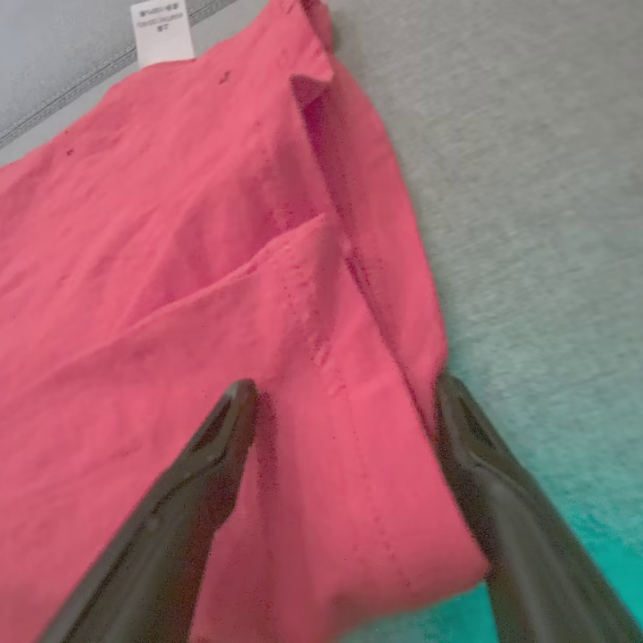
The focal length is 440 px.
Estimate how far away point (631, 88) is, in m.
0.115
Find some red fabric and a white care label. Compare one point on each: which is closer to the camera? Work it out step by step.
Red fabric: pixel (184, 255), depth ≈ 12.3 cm
White care label: pixel (161, 23), depth ≈ 19.3 cm
Comparison: 12.3 < 19.3
Closer to the camera: red fabric
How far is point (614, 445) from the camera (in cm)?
8.3
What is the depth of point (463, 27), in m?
0.150
